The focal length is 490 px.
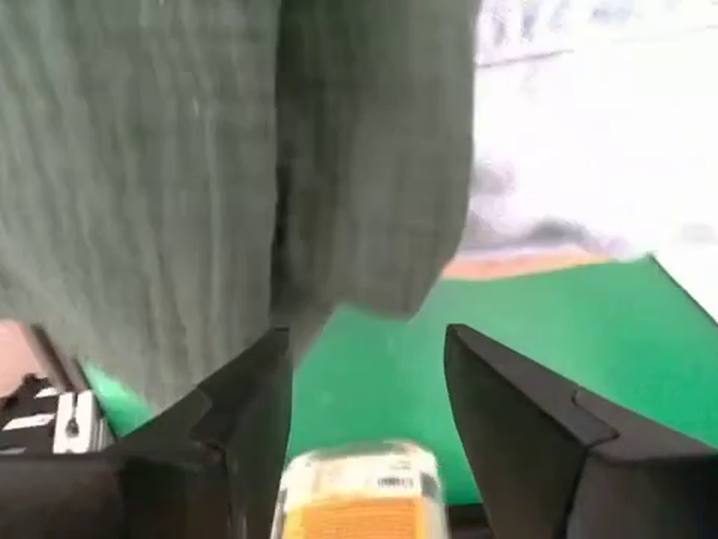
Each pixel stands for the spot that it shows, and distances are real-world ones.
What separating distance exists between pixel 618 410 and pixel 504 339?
16.7 cm

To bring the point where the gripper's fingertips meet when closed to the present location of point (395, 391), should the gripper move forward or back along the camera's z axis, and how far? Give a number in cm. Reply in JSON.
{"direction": "forward", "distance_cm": 13.8}

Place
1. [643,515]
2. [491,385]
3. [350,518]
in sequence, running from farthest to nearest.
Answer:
[350,518] > [491,385] > [643,515]

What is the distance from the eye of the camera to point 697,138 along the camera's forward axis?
0.121 m

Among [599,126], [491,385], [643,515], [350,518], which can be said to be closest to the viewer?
[643,515]

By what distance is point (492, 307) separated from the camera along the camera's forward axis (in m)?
0.225

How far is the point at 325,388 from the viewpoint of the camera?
249mm

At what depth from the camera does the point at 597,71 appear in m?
0.115

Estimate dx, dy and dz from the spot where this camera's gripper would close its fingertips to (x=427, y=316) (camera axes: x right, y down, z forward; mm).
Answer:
(29, 3, 118)

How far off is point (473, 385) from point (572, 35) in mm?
81

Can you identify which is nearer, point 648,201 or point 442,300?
point 648,201

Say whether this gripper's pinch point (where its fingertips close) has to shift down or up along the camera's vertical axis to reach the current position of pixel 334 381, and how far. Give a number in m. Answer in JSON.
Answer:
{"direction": "down", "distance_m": 0.038}

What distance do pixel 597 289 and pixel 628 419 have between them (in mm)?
169

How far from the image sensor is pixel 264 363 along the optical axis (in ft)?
0.267

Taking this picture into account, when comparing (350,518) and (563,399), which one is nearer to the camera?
(563,399)

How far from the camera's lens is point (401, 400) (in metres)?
0.249

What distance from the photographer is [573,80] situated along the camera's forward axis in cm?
11.5

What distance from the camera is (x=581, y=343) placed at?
9.10 inches

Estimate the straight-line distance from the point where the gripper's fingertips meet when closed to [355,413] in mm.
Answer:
155

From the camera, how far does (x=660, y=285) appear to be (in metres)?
0.217

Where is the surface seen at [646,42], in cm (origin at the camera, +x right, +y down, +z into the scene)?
(6.4, -5.1, 11.3)

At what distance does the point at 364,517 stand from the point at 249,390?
0.162m

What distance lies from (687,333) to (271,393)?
0.219 m

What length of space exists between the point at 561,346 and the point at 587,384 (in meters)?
0.026

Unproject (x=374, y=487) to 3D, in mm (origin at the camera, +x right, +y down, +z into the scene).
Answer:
(7, 99, 220)

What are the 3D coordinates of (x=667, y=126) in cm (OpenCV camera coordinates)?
(7.3, -3.4, 11.9)

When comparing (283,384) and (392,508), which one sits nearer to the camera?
(283,384)
